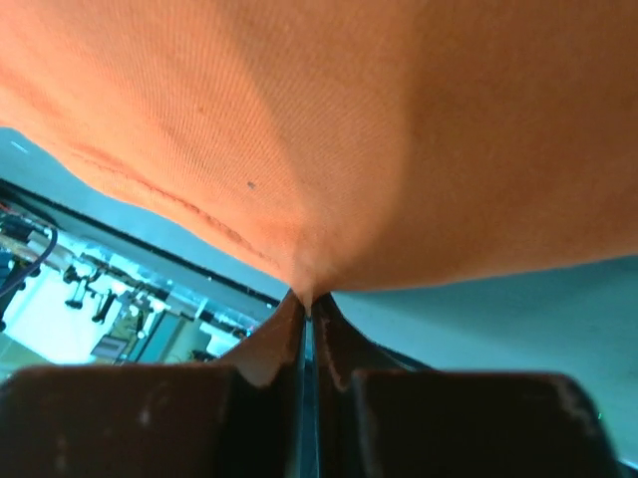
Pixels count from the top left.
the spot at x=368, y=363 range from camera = 3.1 inches
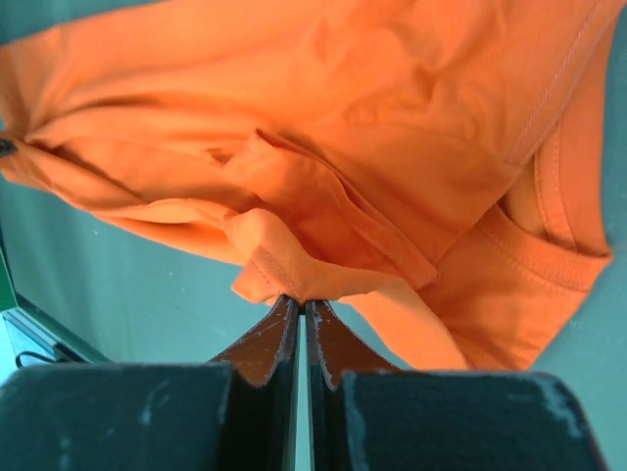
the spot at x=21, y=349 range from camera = 31.3 inches
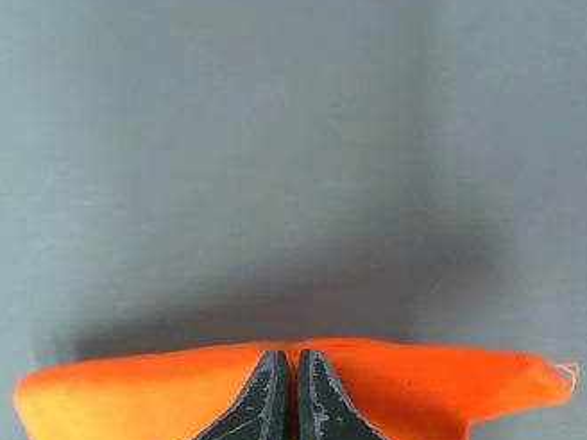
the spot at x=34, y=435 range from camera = 8.3 inches
